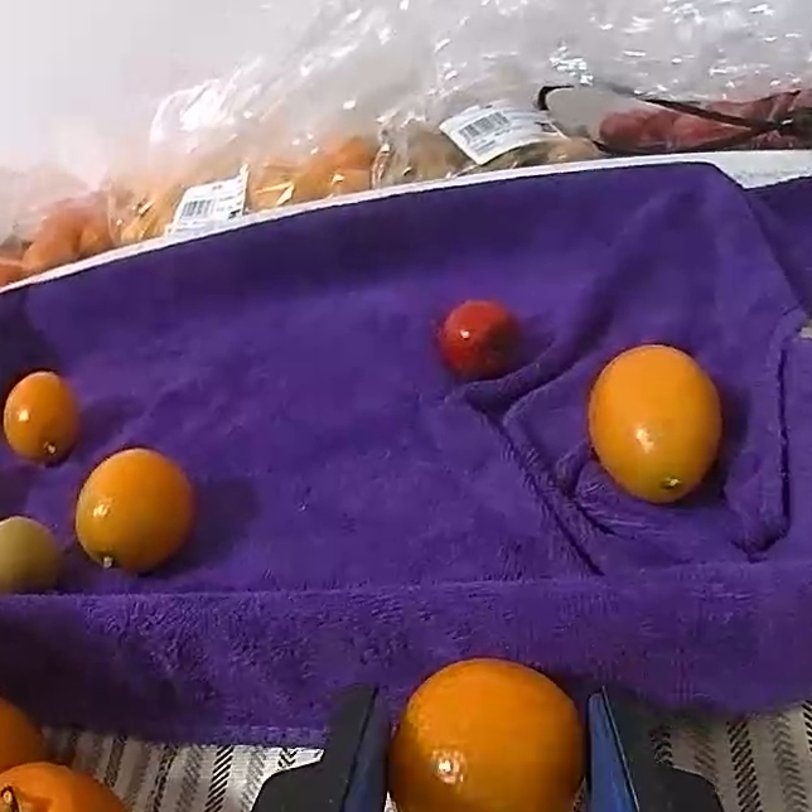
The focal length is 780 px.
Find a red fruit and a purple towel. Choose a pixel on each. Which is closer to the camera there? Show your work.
Red fruit: at (475, 337), depth ~ 22.5 cm
Purple towel: at (392, 520), depth ~ 20.0 cm
Compare the depths: 20.0 < 22.5
Closer: purple towel
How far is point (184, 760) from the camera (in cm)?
16.2
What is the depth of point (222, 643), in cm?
14.4
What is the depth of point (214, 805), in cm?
15.2
